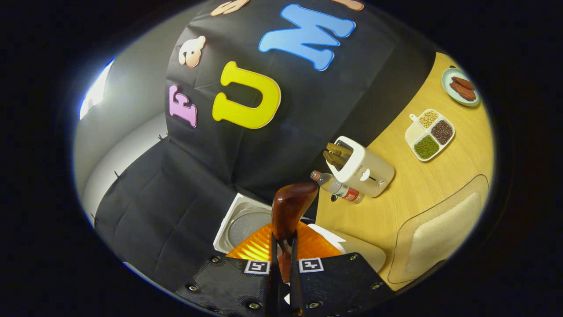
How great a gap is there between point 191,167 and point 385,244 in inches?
50.97

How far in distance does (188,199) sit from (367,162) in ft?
3.945

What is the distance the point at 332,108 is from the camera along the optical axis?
0.501 meters

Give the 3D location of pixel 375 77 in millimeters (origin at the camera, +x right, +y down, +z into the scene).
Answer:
(332, -337, 336)

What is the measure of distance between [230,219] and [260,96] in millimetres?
543

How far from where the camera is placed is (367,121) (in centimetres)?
47.9

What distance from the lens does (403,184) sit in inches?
11.85

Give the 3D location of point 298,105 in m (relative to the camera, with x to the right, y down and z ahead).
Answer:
(0.063, -0.251, 0.531)

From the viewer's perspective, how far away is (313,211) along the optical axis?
935mm

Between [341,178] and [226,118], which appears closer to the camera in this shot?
[341,178]

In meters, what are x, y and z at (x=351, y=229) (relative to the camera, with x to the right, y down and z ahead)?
(0.249, 0.281, 0.414)

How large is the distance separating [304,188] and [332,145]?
386 mm

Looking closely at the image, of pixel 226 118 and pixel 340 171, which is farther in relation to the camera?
pixel 226 118

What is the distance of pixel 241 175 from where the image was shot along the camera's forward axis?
86.9cm

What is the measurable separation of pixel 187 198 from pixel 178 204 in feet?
0.313

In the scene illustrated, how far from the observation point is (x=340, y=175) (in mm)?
398

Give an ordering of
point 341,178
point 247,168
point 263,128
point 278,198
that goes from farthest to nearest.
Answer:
point 247,168 → point 263,128 → point 341,178 → point 278,198

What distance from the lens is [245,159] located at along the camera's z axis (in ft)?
2.590

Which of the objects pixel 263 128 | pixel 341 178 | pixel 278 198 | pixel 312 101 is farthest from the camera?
pixel 263 128

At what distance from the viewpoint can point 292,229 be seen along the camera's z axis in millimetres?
97

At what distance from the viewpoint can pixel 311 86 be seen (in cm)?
46.1

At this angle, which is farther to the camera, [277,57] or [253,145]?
[253,145]

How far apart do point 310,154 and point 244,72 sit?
1.727 ft
